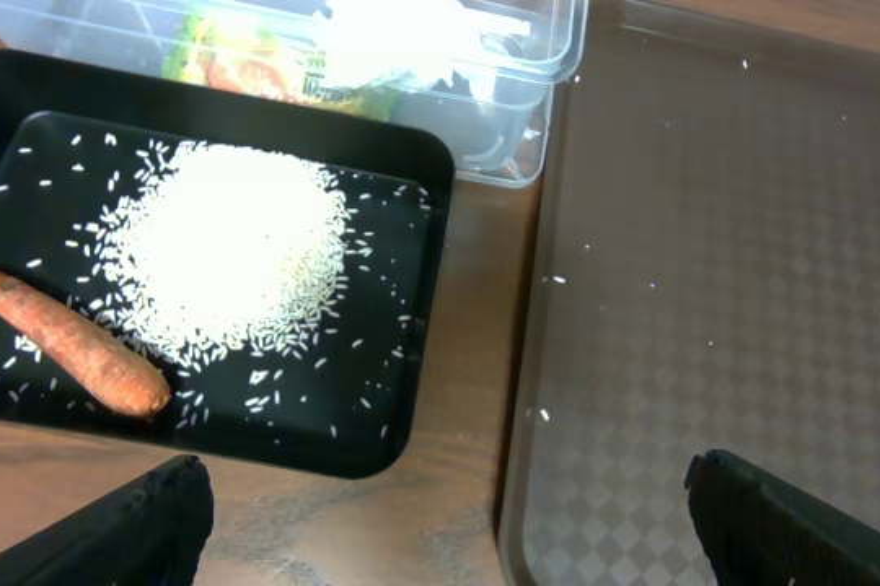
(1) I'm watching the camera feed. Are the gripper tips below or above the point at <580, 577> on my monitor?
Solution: Above.
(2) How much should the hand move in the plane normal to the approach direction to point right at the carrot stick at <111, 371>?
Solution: 6.2 inches to the left, 2.8 inches down.
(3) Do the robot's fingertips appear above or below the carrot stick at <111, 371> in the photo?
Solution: Below.
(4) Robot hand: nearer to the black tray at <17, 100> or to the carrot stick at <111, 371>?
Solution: The carrot stick.
